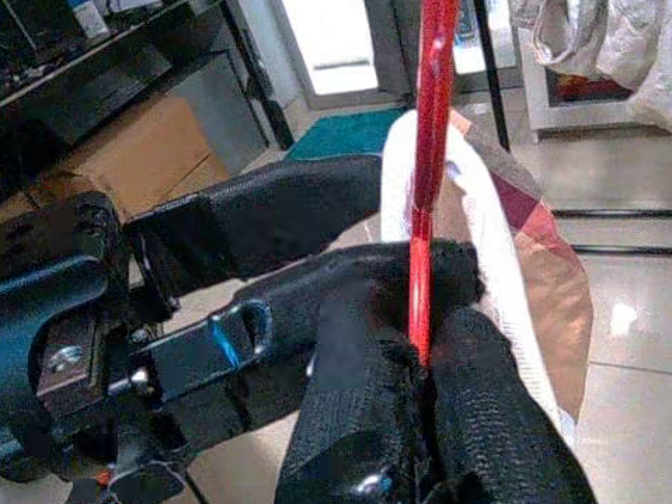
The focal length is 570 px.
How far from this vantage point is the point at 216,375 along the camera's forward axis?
4.27 inches

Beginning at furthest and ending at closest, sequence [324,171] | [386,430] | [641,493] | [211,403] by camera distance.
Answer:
[641,493] > [324,171] > [211,403] > [386,430]

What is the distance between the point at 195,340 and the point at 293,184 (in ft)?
0.179

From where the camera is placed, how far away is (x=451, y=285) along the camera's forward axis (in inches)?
4.01

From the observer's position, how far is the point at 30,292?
0.119m

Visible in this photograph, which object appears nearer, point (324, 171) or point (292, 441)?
point (292, 441)

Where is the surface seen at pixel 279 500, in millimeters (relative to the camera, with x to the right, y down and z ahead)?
(-6, 27, 61)

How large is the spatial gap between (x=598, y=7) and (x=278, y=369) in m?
0.945

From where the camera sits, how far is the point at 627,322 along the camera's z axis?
98.1cm

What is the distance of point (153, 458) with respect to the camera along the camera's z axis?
0.118m

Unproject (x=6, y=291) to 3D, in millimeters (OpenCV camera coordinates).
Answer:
(-66, 8, 117)

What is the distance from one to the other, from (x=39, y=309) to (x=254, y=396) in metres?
0.048

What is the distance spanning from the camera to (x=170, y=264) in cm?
15.7

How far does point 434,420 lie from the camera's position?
0.067 metres

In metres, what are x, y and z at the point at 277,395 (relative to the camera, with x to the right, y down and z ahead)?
(-0.012, 0.028, 0.111)

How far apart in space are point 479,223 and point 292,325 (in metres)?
0.042

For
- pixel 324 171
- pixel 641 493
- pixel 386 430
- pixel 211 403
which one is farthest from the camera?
pixel 641 493

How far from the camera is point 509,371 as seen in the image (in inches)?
2.75

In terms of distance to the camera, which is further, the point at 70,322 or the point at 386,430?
the point at 70,322

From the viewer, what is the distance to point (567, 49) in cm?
90.5

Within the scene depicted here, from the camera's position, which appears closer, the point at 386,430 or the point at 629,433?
the point at 386,430
